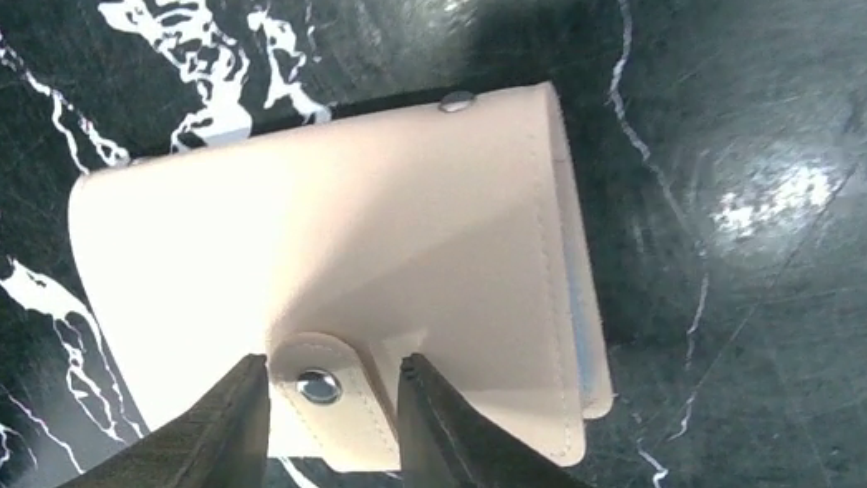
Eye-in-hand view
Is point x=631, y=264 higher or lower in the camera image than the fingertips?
higher
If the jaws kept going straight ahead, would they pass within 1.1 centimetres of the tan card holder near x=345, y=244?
no
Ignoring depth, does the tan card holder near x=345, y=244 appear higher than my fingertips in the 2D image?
yes
